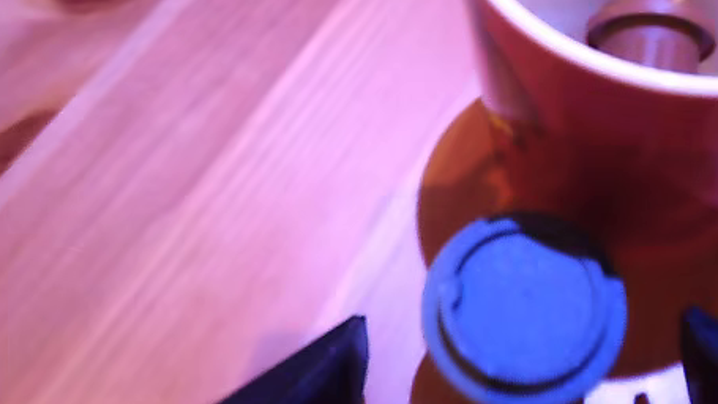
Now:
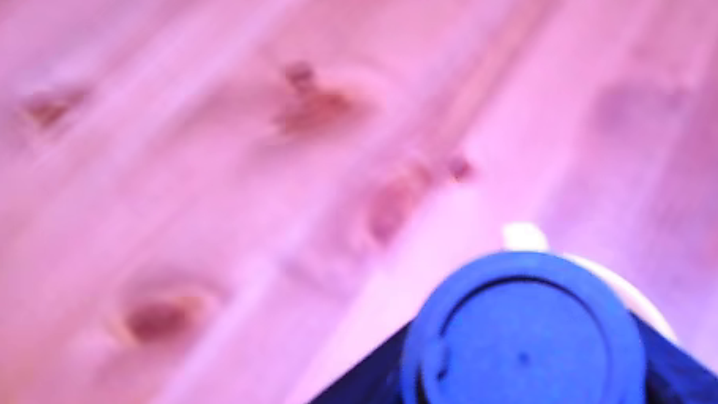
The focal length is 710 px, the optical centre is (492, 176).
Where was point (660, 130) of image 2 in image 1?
out of view
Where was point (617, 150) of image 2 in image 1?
out of view
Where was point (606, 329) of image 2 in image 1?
moved
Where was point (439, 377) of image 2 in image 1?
moved
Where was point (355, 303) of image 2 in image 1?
out of view
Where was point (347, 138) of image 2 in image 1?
out of view
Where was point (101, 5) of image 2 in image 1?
out of view
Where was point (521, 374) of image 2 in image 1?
moved
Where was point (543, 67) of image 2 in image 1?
out of view
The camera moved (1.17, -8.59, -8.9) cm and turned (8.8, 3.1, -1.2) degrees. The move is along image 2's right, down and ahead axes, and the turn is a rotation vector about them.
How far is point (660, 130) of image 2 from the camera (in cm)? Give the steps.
In image 1: out of view, so can't triangulate
Depth by eye ≈ 37.1 cm
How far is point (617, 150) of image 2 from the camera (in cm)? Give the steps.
In image 1: out of view, so can't triangulate
Depth by eye ≈ 36.2 cm
